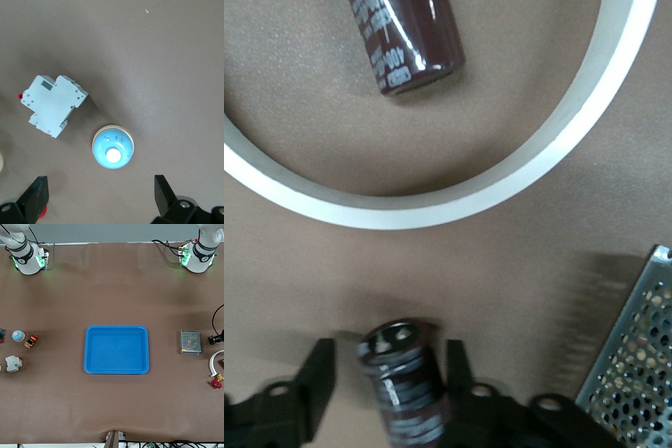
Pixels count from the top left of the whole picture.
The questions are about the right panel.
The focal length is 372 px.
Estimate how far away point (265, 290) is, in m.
0.156
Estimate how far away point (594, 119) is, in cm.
12.0
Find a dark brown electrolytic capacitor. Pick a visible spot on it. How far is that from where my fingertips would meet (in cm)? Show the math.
Where the fingertips would meet: pixel (389, 372), depth ≈ 16.4 cm
Dark brown electrolytic capacitor: pixel (402, 386), depth ≈ 14.0 cm
Ahead = object depth - fingertip depth = 14.0 - 16.4 = -2.4 cm
Right of the fingertips ≈ 0.6 cm
Down from the fingertips ≈ -0.4 cm
Total distance = √(ahead² + right² + down²) = √((-2.4)² + 0.6² + (-0.4)²) = 2.5 cm
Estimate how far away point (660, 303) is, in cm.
14.3
